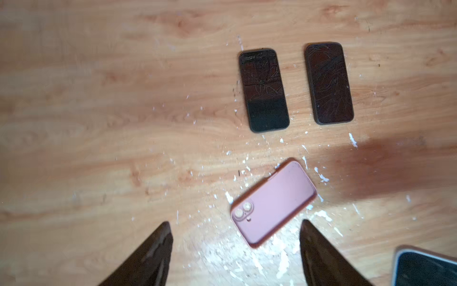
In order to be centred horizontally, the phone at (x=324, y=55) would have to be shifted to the left.
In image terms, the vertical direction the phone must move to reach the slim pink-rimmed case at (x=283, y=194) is down.
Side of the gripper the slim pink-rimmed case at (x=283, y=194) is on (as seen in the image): right
